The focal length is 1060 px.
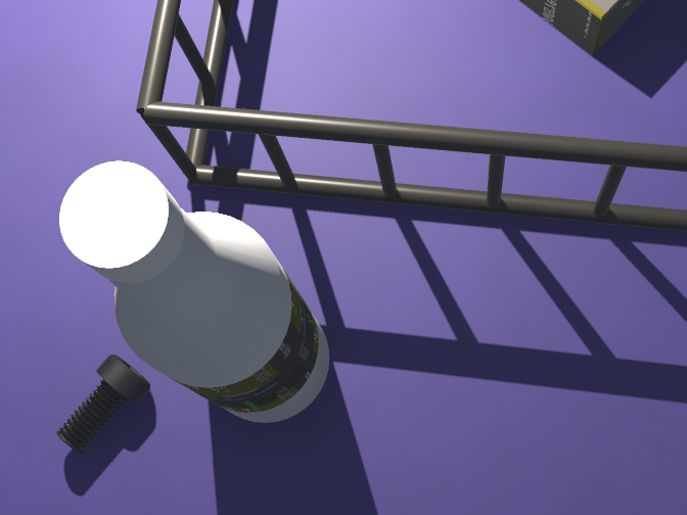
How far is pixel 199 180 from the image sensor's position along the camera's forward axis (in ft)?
1.715

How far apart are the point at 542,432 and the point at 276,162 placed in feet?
0.564

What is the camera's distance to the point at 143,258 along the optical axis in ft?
0.920

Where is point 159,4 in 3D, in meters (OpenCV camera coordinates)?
(-0.079, -0.109, 0.460)

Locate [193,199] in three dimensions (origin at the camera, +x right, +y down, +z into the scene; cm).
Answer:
(-7.5, -2.9, 53.1)

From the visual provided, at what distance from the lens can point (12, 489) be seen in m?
0.502

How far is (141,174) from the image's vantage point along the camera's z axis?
286 mm

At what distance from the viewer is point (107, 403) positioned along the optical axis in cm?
49.1

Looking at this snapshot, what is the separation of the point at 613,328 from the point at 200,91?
232 millimetres

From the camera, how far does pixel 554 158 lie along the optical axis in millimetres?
427

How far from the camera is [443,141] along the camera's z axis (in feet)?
1.412

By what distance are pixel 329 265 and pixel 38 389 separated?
0.502ft

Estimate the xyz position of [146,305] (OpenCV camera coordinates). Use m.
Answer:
(-0.059, 0.014, 0.322)

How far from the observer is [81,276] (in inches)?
20.73

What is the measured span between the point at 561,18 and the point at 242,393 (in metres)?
0.249

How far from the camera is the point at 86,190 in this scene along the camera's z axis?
286 millimetres

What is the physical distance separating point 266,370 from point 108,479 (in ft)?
0.481
